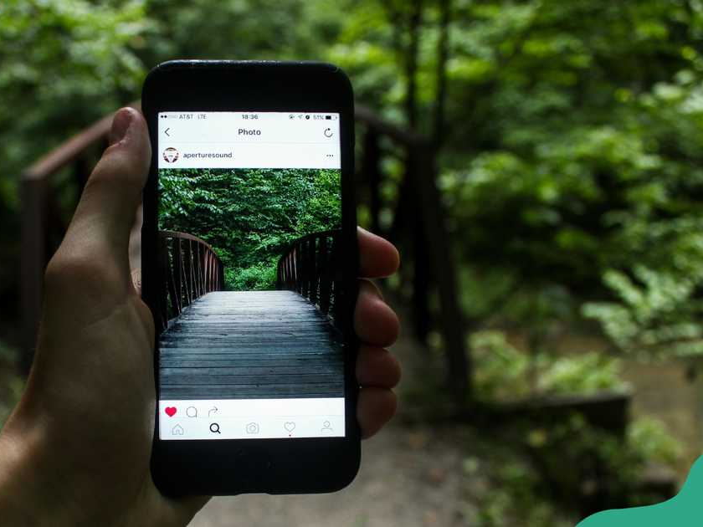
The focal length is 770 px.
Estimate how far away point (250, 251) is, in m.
0.24
